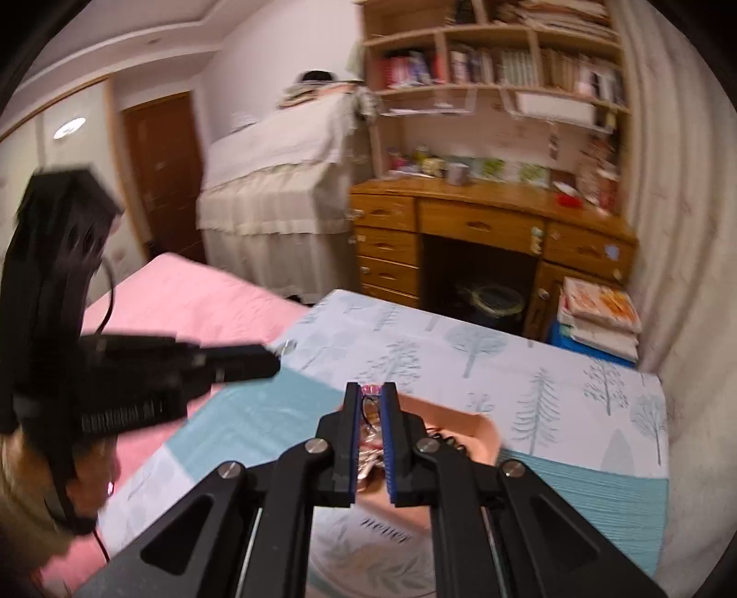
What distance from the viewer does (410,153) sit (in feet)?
4.510

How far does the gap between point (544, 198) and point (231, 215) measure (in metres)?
1.800

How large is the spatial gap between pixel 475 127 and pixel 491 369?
52.57 inches

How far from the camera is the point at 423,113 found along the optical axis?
3.373 ft

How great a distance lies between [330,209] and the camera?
1.266 meters

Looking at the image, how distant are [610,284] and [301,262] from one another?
1436 millimetres

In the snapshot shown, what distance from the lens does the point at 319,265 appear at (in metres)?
1.390

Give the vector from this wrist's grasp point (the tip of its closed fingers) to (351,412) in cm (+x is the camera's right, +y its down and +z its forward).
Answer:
(-0.8, -0.3, -3.3)

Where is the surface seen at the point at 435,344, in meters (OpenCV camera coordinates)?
(0.101, 0.042, 0.430)

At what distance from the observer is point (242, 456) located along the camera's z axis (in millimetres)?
302

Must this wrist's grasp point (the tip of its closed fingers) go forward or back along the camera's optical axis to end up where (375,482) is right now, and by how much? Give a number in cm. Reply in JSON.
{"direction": "forward", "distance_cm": 13.4}

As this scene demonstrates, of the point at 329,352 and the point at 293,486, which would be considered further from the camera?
the point at 329,352

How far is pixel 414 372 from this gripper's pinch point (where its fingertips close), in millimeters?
271

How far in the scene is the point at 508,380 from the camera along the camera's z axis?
35.1 cm

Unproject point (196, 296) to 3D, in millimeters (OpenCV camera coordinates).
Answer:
(-663, -79, 935)

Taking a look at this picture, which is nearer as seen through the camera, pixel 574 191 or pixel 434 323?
pixel 434 323

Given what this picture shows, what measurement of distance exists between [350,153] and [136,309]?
1255 mm

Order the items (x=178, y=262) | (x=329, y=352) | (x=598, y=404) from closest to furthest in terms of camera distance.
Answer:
(x=598, y=404), (x=329, y=352), (x=178, y=262)

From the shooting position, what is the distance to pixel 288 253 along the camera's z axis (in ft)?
4.915

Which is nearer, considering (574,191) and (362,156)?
(574,191)

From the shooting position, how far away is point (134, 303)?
3.306ft

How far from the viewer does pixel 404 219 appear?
43.16 inches

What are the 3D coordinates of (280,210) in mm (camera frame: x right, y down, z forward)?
(-465, -556, 1349)

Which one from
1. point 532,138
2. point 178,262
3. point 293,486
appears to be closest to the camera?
point 293,486

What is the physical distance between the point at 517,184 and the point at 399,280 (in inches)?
29.95

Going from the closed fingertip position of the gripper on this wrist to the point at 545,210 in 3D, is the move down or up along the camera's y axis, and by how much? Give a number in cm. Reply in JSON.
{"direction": "up", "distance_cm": 39.1}

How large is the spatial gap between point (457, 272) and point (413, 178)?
53.4cm
